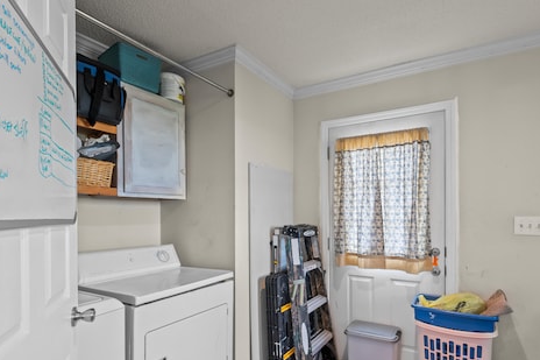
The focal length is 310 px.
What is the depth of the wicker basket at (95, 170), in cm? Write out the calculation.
Edges: (77, 172), (113, 172)
True size ≈ 21.2 cm
Size in pixels = 113 − 77 = 36 px
Depth = focal length × true size / size in pixels = 310 × 21.2 / 36 = 182.6 cm
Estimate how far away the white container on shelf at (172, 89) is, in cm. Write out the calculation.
Edges: (173, 72), (173, 100)
True size ≈ 20.1 cm
Size in pixels = 100 − 72 = 28 px
Depth = focal length × true size / size in pixels = 310 × 20.1 / 28 = 222.5 cm
